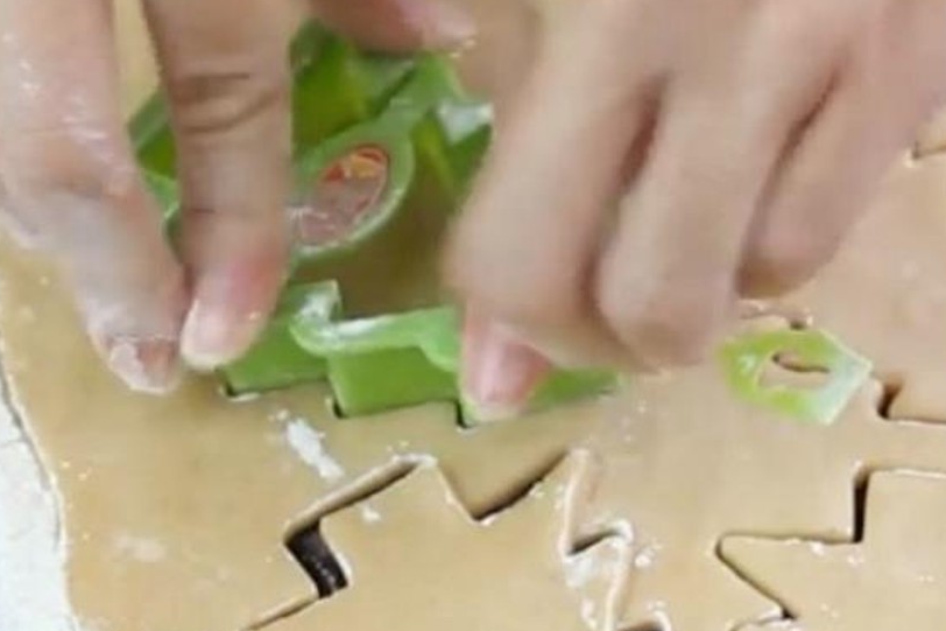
Input: Give me the range from the camera to the circular sticker on cutter near 344,198.
A. 0.973 metres B. 3.219 metres C. 0.535 metres D. 1.770 metres
Output: C.
Input: What distance is there between pixel 71,114 and the christmas tree cookie cutter near 366,202?
A. 0.723 metres B. 0.085 metres C. 0.174 metres D. 0.354 metres
Output: B.
Input: What's the camera's distance to the christmas tree cookie cutter near 366,202?
A. 0.354 metres B. 0.806 metres C. 0.535 metres D. 0.235 metres
Output: C.
Input: What's the depth of pixel 366,408 in this frame?
A. 0.335 metres B. 0.526 metres C. 0.214 metres D. 0.824 metres
Output: B.
Input: how far away is pixel 84,93 from the camera in this shot
A. 1.875 metres B. 0.924 metres C. 0.455 metres
Output: C.
Input: Estimate how far from the lens pixel 71,114 is.
A. 2.159 metres B. 0.991 metres C. 0.209 metres D. 0.455 metres
Output: D.
Input: camera to pixel 62,498 distance pls
A. 0.167 metres B. 0.294 metres C. 0.519 metres
Output: C.
